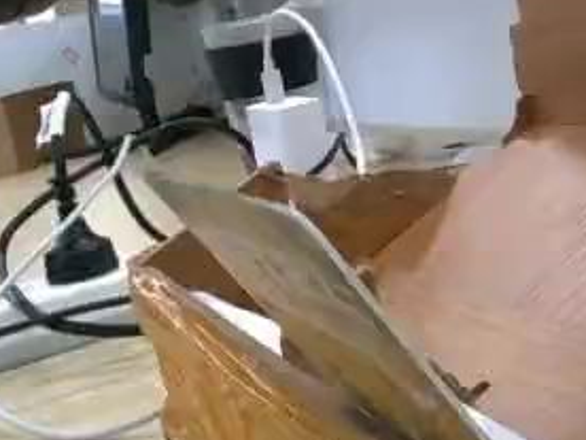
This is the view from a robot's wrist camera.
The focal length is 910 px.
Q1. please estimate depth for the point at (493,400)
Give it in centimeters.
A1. Roughly 20.5cm.

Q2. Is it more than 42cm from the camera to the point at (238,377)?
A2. No.

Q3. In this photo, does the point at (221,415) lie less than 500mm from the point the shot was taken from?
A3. Yes.

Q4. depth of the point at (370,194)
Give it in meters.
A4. 0.309m or so.

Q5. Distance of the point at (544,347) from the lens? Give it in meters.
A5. It's roughly 0.213m from the lens.

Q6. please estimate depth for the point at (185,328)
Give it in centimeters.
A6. About 23.9cm.

